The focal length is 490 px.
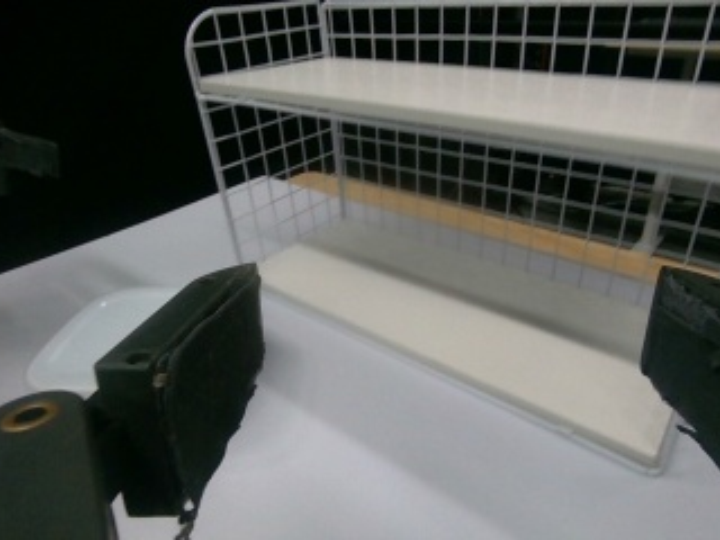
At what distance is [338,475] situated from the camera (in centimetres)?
31.0

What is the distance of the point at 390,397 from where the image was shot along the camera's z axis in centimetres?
36.3

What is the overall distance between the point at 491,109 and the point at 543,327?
19.7 centimetres

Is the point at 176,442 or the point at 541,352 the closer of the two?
the point at 176,442

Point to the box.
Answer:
[97,327]

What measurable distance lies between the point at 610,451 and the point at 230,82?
385mm

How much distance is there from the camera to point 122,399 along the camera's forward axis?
0.066m

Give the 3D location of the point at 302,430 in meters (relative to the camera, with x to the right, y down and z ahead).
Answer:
(-0.039, 0.111, 0.343)

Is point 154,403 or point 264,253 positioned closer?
point 154,403

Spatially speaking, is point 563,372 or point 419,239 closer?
point 563,372

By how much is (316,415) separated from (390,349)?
86 millimetres

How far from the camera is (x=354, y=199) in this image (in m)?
0.687

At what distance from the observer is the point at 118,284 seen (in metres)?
0.532

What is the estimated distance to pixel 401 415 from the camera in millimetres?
346

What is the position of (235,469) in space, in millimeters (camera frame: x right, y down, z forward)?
(-79, 127, 321)

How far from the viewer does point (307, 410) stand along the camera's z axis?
35.9cm

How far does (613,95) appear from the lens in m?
0.300

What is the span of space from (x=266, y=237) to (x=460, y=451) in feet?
1.216
